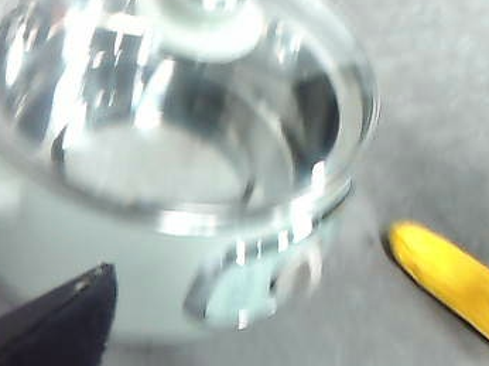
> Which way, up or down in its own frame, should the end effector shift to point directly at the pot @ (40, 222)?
Down
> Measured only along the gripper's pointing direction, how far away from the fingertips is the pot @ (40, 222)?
16.9cm
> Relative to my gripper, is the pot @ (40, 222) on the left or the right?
Left
